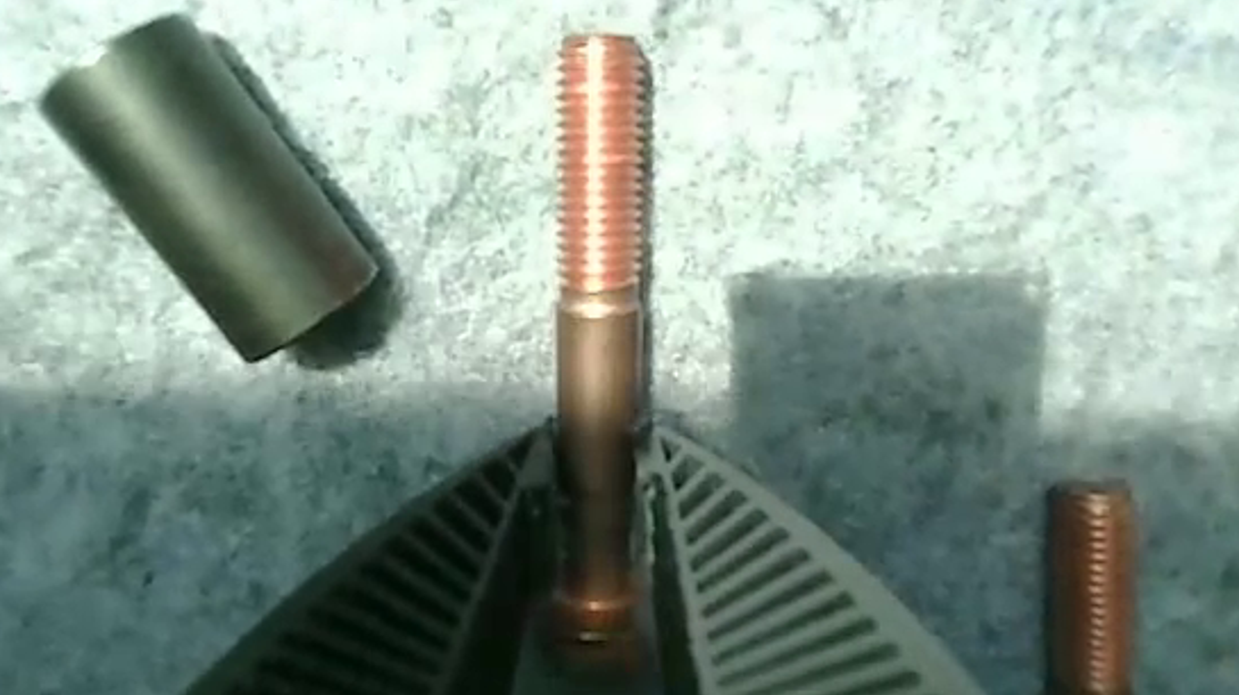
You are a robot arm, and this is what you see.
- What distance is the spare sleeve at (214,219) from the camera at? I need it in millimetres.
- around 106 millimetres
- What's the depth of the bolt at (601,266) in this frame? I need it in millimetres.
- around 118 millimetres
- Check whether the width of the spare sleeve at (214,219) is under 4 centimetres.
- yes
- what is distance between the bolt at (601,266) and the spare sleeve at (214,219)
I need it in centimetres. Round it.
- around 4 centimetres
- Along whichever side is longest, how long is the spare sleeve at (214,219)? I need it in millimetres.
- around 34 millimetres
